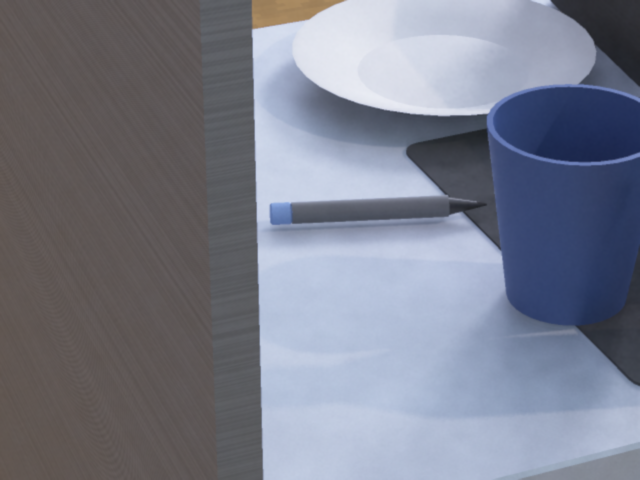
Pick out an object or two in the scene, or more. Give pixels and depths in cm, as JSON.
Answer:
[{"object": "cup", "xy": [565, 204], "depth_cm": 99.7}]

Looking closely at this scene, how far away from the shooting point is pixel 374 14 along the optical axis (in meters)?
1.340

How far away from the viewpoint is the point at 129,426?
99.4cm

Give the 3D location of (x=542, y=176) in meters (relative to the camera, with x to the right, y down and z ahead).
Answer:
(0.106, -0.030, 0.992)

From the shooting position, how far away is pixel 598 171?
3.229 feet

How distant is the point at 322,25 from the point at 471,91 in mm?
114

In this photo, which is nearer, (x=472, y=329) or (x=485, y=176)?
(x=472, y=329)

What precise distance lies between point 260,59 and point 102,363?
1.151 ft

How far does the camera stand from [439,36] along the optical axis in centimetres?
133.3

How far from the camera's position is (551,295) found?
103.2cm

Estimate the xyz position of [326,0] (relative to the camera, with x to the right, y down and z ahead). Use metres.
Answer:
(0.010, -0.374, 3.258)

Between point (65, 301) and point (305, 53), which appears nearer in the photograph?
point (65, 301)

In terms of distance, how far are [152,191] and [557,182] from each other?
22.0cm

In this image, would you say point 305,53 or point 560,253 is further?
point 305,53

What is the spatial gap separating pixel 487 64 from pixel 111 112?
17.28 inches

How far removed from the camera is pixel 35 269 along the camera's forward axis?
1.135 meters

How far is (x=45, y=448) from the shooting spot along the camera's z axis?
121.1 centimetres

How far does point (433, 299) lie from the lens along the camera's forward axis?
1.068 metres
